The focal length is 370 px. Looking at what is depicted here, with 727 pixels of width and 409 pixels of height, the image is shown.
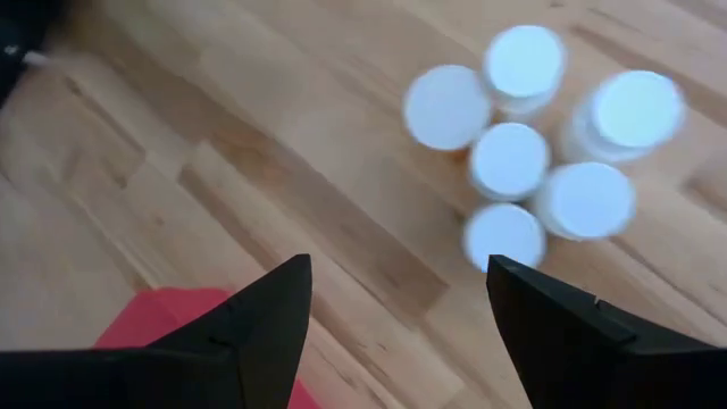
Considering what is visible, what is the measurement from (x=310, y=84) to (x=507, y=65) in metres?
0.163

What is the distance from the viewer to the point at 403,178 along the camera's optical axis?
26.8 cm

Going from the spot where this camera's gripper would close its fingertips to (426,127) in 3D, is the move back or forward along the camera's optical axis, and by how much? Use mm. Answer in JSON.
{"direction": "forward", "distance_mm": 87}

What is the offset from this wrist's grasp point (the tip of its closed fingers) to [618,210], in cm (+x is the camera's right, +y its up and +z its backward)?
(10.4, 1.5, -5.8)

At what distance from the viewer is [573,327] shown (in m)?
0.067

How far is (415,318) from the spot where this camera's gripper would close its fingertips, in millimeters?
167

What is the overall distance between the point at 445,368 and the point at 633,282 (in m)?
0.132

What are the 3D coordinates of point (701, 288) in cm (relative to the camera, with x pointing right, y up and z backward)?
(19.7, -5.0, -21.5)

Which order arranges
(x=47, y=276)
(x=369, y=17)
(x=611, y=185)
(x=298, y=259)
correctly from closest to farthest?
(x=298, y=259) < (x=611, y=185) < (x=369, y=17) < (x=47, y=276)

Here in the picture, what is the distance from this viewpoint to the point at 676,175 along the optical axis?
0.221m

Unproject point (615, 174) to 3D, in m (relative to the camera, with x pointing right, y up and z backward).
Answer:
(0.114, 0.014, -0.168)

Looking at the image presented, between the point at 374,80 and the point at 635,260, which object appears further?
the point at 374,80

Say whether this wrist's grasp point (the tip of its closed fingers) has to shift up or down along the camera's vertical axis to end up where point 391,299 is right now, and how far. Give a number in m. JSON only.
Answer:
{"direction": "down", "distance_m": 0.051}

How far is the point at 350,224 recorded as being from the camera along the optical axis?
0.914 ft

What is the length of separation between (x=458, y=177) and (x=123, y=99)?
0.322m

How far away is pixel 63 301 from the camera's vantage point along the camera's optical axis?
35.8 cm

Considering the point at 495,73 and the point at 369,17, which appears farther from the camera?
the point at 369,17

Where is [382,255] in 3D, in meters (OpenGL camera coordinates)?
(0.010, -0.038, -0.271)

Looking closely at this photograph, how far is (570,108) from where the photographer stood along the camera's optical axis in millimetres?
238

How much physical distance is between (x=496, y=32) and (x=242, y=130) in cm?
21.1

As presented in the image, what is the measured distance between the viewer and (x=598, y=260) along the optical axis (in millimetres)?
231

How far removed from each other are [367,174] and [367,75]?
0.076 meters

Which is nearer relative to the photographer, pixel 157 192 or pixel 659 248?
pixel 659 248

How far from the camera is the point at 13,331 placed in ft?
1.232

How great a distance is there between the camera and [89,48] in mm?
363

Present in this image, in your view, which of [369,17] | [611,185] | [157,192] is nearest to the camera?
[611,185]

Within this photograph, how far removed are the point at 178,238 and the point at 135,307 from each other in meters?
0.086
